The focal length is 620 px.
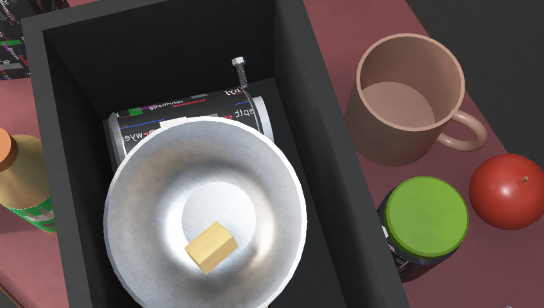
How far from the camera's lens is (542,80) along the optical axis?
1.38 m

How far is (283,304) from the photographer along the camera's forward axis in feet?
1.77

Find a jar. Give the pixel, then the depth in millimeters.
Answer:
[423, 224], 440 millimeters

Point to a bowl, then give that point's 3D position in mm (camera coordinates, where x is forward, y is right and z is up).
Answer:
(195,195), at (458, -57, -31)

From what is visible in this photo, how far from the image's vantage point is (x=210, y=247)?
42.6cm

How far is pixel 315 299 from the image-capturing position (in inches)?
21.28

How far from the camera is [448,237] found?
437 millimetres

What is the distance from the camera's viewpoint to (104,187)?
51.5 cm

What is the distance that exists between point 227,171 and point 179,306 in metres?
0.10

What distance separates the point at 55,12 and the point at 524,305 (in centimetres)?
45.6

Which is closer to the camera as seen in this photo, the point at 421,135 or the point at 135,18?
the point at 135,18

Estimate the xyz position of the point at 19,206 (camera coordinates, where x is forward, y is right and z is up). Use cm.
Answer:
(46.7, -19.1, -4.0)

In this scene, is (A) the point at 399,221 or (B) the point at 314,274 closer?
(A) the point at 399,221

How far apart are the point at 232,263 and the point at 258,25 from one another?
0.655ft

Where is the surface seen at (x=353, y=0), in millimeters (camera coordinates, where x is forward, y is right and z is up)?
(647, 85, 161)

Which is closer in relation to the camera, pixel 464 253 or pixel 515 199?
pixel 515 199

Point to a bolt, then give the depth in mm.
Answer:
(241, 72), 490 mm

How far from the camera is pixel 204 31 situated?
0.50 metres

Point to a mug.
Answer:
(407, 98)

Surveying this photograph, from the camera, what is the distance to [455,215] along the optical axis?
44.2 cm

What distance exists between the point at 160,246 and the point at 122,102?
0.18m
